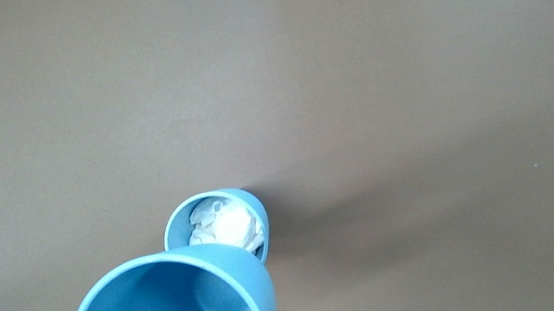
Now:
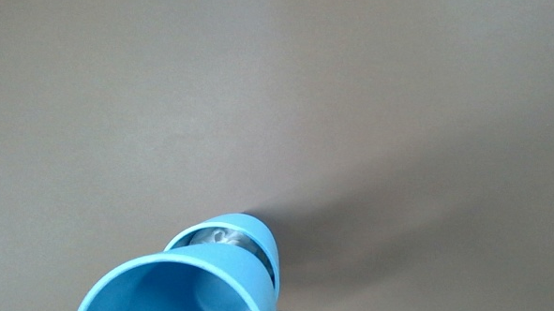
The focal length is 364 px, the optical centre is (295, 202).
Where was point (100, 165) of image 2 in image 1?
[113, 145]
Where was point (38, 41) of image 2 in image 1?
[59, 33]
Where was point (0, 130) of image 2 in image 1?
[24, 112]
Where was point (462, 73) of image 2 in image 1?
[435, 69]
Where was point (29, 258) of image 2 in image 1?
[49, 227]
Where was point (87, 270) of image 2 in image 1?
[100, 238]
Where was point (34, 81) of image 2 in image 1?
[55, 68]
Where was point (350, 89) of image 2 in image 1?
[336, 81]
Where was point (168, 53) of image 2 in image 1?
[175, 46]
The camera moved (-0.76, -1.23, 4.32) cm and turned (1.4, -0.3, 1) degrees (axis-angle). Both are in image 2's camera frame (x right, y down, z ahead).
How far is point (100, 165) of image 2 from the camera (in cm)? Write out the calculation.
Match in image 1: (113, 145)
Lens distortion: small
Corrected for the turn = (113, 145) rotated by (-1.4, 0.3, -1) degrees = (115, 157)
Disparity in x = 115 - 100 = 15 px
Pixels from centre = 115 - 295 = -180 px
Depth = (focal length × move right - pixels from centre × move ahead) / disparity = (364 × (-0.76) - (-180) × 4.32) / 15 = (-276.64 - (-777.6)) / 15 = 500.96 / 15 = 33.4 cm
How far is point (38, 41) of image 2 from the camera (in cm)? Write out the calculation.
Match in image 1: (59, 33)
Lens distortion: small
Corrected for the turn = (59, 33) rotated by (-1.4, 0.3, -1) degrees = (61, 48)
Disparity in x = 61 - 38 = 23 px
Pixels from centre = 61 - 295 = -234 px
Depth = (focal length × move right - pixels from centre × move ahead) / disparity = (364 × (-0.76) - (-234) × 4.32) / 23 = (-276.64 - (-1010.88)) / 23 = 734.24 / 23 = 31.9 cm
